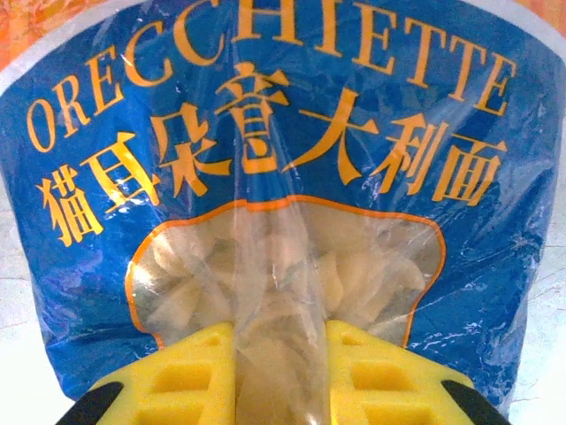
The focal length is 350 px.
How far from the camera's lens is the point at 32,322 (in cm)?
13.1

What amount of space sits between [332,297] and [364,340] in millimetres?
15

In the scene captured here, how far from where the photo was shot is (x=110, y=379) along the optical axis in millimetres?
65

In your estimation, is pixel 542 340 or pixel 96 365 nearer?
pixel 96 365

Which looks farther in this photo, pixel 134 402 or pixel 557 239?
pixel 557 239

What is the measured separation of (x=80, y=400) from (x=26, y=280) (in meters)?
0.096

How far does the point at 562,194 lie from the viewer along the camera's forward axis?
132 millimetres

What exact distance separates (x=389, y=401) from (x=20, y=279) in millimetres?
138

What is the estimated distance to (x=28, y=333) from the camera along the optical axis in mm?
131

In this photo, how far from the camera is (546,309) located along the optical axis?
0.132 metres

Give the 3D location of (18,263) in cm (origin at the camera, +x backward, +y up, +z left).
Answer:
(-13.1, -1.9, 9.9)

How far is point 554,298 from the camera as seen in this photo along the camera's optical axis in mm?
132

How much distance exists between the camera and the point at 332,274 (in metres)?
0.092

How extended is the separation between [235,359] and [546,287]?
0.125 m

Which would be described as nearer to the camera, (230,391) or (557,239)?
(230,391)

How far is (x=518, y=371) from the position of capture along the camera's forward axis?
0.131m

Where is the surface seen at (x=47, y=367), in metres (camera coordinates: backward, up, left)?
(-0.131, -0.058, 0.088)
